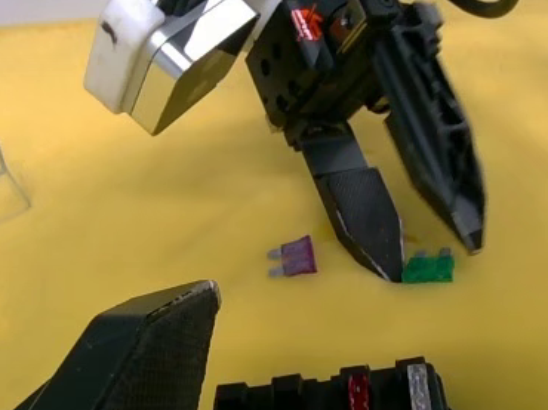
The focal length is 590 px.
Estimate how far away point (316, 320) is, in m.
0.21
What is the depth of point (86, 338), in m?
0.07
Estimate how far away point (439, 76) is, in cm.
19.2
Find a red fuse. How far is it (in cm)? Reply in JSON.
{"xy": [360, 409], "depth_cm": 14.8}
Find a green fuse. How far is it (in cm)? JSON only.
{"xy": [427, 268], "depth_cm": 21.7}
